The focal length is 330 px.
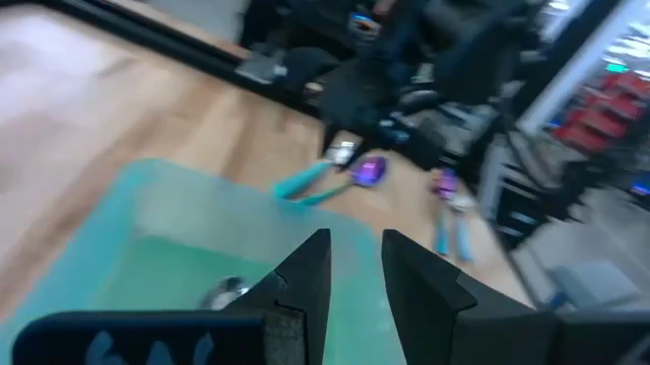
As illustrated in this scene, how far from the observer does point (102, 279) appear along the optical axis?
8.45 inches

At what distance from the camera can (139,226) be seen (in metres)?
0.256

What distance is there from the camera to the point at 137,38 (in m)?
0.475

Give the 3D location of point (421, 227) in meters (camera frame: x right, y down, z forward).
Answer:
(0.124, 0.056, 0.434)

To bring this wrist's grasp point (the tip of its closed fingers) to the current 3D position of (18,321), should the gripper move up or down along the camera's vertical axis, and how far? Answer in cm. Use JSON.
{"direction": "down", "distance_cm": 5.6}

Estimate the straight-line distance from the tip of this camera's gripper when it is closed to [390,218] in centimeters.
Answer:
31.5

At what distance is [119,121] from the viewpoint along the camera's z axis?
33.6cm

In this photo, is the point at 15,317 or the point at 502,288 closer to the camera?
the point at 15,317

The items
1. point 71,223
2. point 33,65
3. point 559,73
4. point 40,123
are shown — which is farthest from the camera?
point 559,73

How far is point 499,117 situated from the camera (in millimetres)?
562

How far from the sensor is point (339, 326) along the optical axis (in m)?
0.265

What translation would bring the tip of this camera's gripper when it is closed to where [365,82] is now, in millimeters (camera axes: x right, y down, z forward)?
(21, -105, 166)

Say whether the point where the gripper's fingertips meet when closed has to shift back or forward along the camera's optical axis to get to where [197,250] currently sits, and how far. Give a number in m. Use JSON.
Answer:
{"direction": "forward", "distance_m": 0.153}

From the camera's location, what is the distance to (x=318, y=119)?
54.8cm

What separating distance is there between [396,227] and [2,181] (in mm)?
369

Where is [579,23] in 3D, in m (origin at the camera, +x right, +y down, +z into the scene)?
(0.361, -0.232, 0.467)

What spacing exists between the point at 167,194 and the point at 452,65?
0.255 metres

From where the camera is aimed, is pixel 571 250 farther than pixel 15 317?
Yes

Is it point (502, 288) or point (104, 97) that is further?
point (502, 288)

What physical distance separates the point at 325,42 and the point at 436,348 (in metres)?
0.503

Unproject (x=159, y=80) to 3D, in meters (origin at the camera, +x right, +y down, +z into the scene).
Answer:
(-0.220, -0.138, 0.429)

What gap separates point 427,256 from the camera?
0.274 feet

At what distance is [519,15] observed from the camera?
0.719 feet

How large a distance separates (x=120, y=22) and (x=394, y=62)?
1.396ft

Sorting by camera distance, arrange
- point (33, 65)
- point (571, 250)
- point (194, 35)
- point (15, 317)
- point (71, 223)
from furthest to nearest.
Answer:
1. point (571, 250)
2. point (194, 35)
3. point (33, 65)
4. point (71, 223)
5. point (15, 317)

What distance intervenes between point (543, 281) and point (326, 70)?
90.21 inches

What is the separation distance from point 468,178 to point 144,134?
1.740 feet
